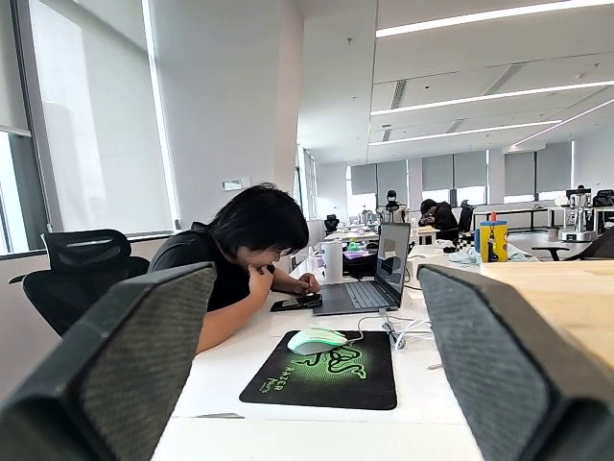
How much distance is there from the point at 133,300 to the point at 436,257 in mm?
1312

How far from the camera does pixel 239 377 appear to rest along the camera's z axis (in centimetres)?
51.8

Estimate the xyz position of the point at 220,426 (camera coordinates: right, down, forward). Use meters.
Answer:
(-0.126, 0.236, 0.393)

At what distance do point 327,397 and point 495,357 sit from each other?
42.9cm

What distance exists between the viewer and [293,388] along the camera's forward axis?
472mm

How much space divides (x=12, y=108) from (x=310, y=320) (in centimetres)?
176.9

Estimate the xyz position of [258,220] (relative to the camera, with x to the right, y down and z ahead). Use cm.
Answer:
(-14.2, -8.2, 75.0)

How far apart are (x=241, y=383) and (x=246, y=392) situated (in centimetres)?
3.2

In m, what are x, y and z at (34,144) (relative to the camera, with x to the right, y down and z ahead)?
(-1.410, -0.543, 1.453)

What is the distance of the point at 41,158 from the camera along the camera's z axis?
148.6 centimetres

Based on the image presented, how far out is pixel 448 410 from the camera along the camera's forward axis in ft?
1.280

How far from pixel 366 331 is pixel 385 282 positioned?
1.042ft

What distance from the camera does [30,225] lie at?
56.23 inches

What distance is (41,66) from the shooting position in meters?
1.488

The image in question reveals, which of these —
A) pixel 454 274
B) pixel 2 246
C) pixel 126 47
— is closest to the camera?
pixel 454 274

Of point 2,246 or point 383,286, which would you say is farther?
point 2,246

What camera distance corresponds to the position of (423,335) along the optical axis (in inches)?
24.25

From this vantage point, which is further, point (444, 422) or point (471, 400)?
point (444, 422)

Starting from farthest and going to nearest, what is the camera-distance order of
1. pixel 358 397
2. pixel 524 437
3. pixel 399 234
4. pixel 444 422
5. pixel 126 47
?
1. pixel 126 47
2. pixel 399 234
3. pixel 358 397
4. pixel 444 422
5. pixel 524 437

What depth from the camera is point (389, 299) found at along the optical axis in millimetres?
875

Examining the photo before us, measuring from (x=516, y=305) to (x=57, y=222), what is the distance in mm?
2065

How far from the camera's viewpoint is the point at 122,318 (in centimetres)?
6.0

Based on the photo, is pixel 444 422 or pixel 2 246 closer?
pixel 444 422
